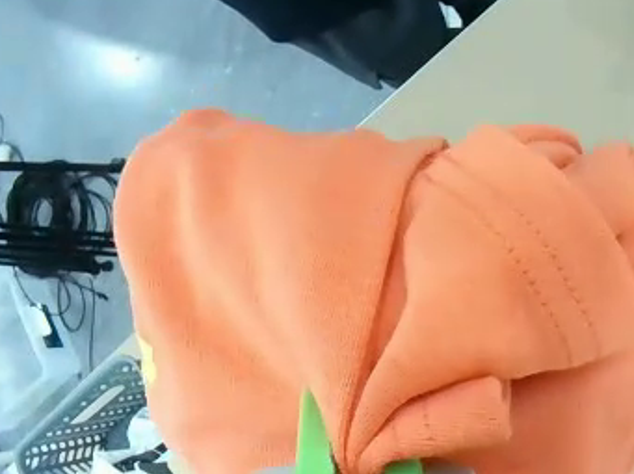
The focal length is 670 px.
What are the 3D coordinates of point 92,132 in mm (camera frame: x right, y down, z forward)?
(-699, -318, 1990)

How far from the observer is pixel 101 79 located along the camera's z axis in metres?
1.98

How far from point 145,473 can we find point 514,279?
53.0cm

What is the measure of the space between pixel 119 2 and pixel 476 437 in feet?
6.90

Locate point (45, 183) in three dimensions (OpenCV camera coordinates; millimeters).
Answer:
(-867, -167, 2026)

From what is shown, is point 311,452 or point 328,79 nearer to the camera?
point 311,452

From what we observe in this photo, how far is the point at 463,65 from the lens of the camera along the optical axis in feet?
1.80

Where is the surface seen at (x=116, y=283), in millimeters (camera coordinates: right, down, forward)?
(-588, 137, 1910)

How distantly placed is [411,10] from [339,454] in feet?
2.19

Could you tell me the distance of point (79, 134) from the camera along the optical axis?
201.7 cm

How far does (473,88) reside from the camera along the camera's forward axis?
545 mm

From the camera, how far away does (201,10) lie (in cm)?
180.5

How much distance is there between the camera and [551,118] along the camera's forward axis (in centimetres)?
51.4

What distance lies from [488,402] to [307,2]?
56.7cm

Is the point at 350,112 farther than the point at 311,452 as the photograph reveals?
Yes

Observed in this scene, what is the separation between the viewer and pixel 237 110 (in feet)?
5.68

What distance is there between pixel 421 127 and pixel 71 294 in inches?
66.46

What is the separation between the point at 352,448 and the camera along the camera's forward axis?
11.9 centimetres

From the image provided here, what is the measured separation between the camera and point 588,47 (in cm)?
50.0

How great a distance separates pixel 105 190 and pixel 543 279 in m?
1.94
